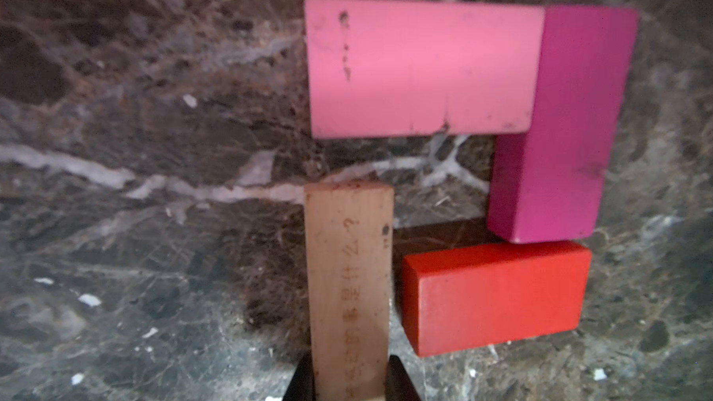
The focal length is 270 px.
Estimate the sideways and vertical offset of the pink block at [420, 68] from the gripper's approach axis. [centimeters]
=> right by 1.7 centimeters; up by 9.0 centimeters
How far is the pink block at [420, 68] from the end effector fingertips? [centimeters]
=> about 9.2 centimeters
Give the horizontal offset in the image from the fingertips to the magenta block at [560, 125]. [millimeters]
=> right by 60 millimeters
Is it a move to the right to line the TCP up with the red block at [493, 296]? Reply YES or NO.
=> YES
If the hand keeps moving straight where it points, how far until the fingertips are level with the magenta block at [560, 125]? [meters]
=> about 0.016 meters
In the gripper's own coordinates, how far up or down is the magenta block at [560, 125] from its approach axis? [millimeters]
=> up by 77 millimeters
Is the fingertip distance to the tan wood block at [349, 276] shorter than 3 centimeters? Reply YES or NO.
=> NO
